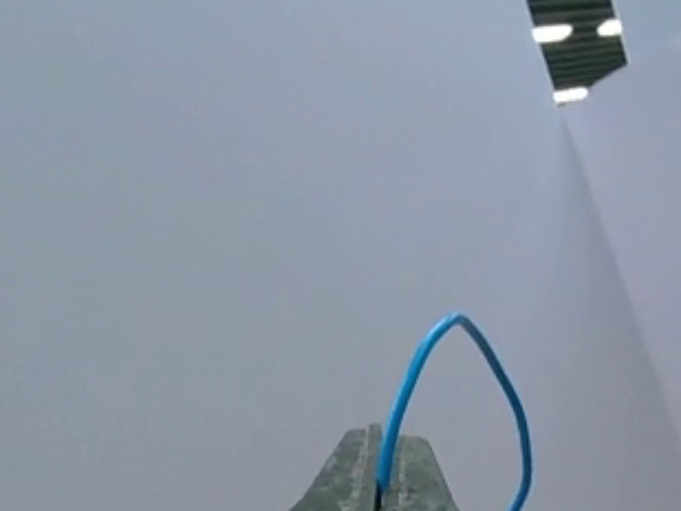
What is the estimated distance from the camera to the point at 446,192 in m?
0.983

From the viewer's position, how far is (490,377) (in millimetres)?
952

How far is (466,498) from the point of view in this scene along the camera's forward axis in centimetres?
90.0

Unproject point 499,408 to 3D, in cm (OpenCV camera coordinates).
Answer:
(17.8, 17.2, 94.7)

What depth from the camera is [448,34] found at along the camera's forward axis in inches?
40.85

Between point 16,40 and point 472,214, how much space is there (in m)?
0.492

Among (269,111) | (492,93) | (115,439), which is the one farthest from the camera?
(492,93)

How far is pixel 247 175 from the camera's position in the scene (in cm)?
87.7

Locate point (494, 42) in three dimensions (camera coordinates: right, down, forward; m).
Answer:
(0.189, -0.256, 1.068)

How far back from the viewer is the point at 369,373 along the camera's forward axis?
88.4cm

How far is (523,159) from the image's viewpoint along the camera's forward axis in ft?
3.437

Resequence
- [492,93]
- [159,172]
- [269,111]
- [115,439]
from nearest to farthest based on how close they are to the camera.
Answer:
1. [115,439]
2. [159,172]
3. [269,111]
4. [492,93]

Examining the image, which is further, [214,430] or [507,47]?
[507,47]

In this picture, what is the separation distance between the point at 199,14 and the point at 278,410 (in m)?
0.399

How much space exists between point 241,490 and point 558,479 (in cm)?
38.4

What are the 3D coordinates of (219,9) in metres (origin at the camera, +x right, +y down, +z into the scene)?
(-0.119, -0.243, 0.909)

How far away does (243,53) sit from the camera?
90.8 centimetres

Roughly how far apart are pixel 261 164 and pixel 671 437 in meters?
0.619

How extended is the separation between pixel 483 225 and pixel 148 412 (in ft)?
1.435

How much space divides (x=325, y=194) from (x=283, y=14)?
0.196 meters

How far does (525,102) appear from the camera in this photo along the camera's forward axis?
1.069 m

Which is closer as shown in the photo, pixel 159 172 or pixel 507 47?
pixel 159 172

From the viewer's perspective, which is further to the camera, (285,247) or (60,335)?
(285,247)
